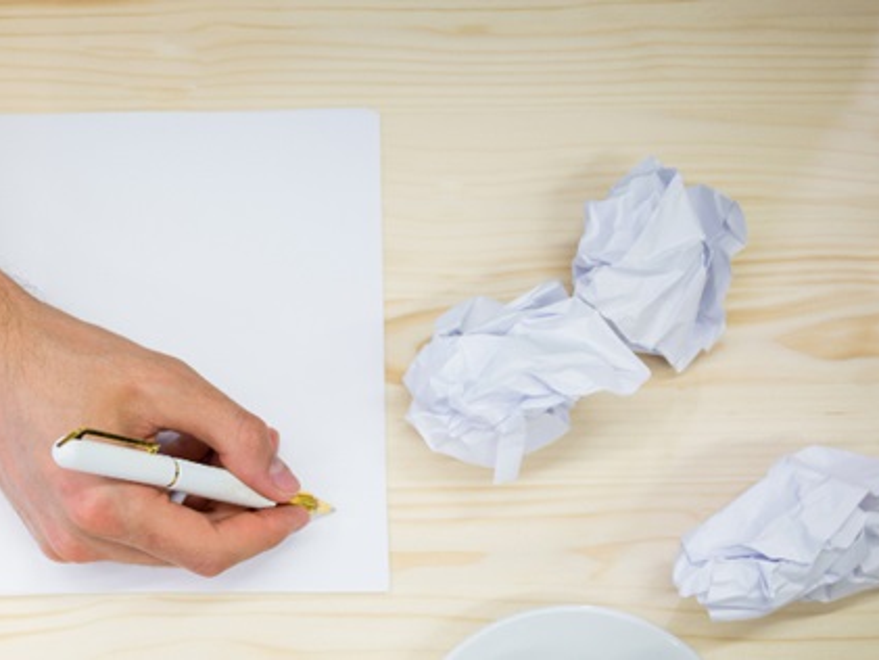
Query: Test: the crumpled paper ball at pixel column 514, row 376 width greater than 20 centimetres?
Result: No
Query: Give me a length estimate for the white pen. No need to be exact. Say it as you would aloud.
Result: Eleven centimetres
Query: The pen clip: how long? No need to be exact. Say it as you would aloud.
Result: Four centimetres
